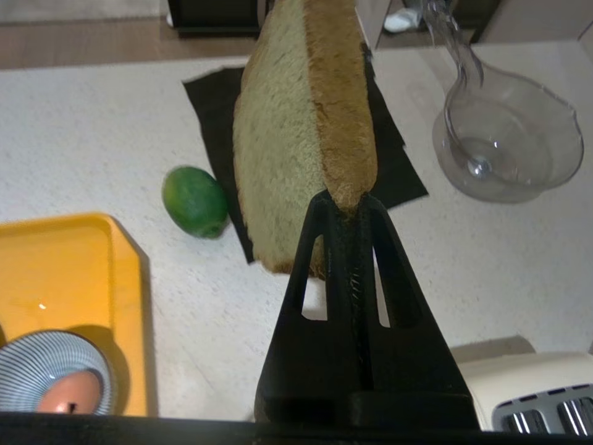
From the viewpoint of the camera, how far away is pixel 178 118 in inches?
21.48

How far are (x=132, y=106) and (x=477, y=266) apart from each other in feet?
1.648

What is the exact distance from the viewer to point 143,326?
1.326 ft

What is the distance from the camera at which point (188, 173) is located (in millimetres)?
438

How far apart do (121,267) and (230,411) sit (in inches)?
7.35

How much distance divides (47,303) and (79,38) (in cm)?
162.3

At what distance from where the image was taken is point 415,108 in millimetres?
589

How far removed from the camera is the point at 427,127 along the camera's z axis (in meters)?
0.576

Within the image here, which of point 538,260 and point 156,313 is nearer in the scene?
point 156,313

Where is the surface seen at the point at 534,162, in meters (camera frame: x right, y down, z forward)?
(0.310, -0.078, 0.507)

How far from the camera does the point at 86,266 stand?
0.449 m

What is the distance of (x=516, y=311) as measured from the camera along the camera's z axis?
471 mm

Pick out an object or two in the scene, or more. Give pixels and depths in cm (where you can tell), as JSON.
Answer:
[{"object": "egg", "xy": [71, 392], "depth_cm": 35.0}, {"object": "lime", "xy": [194, 200], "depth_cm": 42.8}, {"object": "black cloth", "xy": [390, 167], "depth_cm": 53.8}, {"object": "glass jug", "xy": [505, 149]}, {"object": "counter", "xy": [32, 123], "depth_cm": 51.9}, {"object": "bread", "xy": [304, 123], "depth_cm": 11.5}]

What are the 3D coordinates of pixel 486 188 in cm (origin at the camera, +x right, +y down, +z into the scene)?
(23.5, -4.3, 48.6)

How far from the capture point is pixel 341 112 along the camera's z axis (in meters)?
0.105

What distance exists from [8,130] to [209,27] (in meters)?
1.427

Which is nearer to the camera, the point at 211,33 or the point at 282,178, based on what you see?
the point at 282,178
